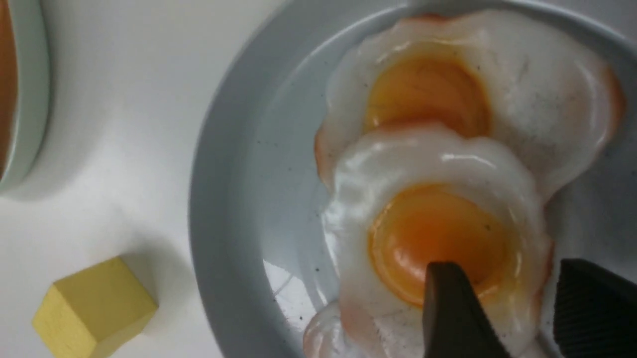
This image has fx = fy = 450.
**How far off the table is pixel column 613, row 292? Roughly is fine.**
4 cm.

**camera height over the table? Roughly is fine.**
15 cm.

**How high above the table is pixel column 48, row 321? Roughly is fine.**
3 cm.

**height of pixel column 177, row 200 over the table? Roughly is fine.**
0 cm.

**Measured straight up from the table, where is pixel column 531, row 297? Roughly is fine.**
2 cm.

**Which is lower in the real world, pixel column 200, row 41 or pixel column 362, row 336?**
Pixel column 200, row 41.

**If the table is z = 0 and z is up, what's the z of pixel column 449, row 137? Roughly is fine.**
2 cm.

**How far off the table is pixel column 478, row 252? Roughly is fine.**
2 cm.

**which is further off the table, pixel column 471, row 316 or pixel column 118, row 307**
Pixel column 471, row 316.

